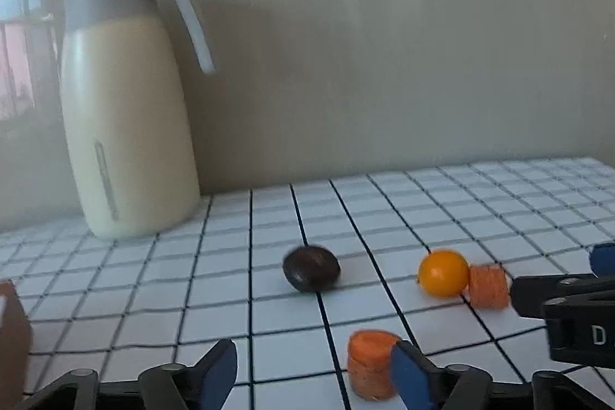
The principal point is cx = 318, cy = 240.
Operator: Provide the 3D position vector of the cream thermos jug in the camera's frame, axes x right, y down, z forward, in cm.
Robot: (-17.2, -11.6, 33.6)
